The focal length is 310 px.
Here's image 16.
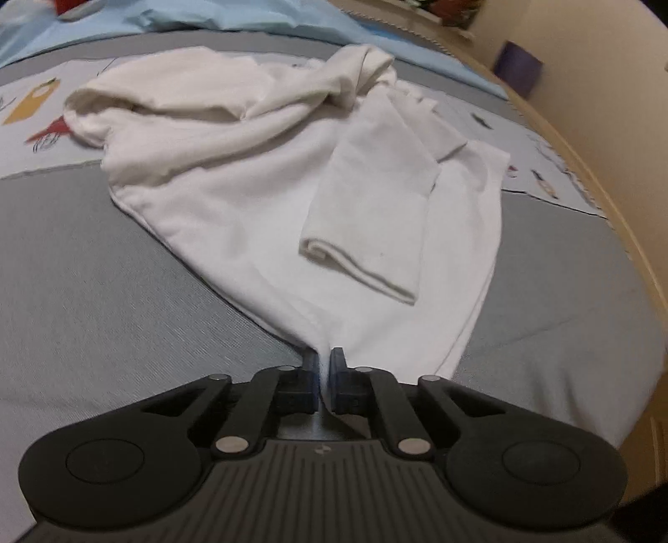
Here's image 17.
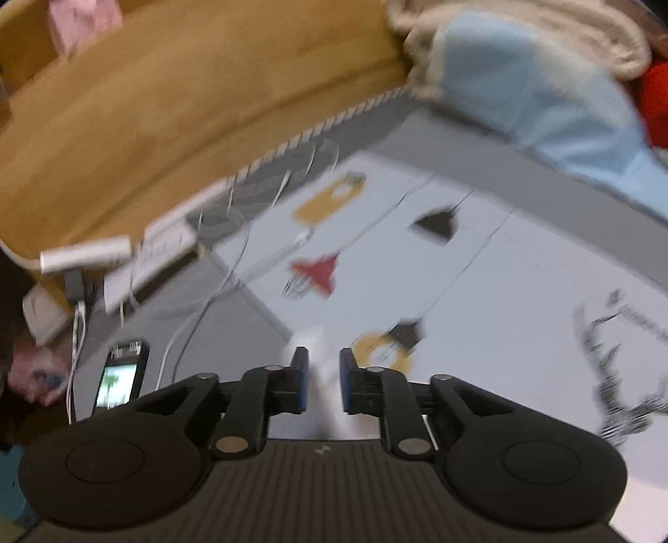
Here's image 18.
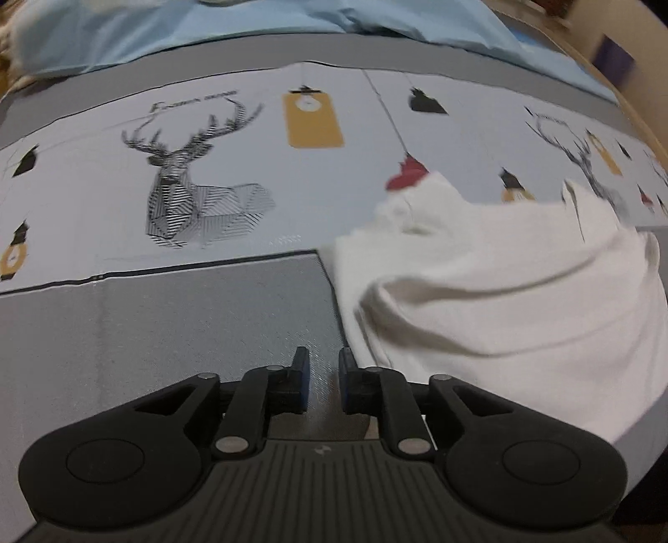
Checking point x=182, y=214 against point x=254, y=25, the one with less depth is point x=182, y=214.
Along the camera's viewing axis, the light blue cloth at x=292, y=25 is 44.6 cm out.
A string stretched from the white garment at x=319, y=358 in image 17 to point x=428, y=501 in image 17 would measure 24.7 cm.
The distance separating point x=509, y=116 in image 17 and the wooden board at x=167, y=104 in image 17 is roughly 61.7 cm.
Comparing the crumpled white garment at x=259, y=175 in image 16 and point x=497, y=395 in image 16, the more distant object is the crumpled white garment at x=259, y=175 in image 16.
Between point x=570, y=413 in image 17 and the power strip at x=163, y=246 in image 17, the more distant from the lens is the power strip at x=163, y=246 in image 17.
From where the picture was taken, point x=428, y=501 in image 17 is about 4.3 cm away.
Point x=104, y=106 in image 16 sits 21.2 cm from the camera.
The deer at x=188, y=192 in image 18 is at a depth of 27.6 cm.
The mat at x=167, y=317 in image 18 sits 22.6 cm from the camera.
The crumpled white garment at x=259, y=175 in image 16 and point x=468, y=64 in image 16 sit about 121.5 cm from each other.
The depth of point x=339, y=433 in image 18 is 20.1 cm.
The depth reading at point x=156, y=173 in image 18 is 28.4 cm.
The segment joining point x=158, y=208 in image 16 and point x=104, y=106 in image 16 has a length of 16.4 cm.
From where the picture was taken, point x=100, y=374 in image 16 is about 12.9 cm away.
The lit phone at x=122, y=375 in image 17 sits 32.3 cm from the camera.
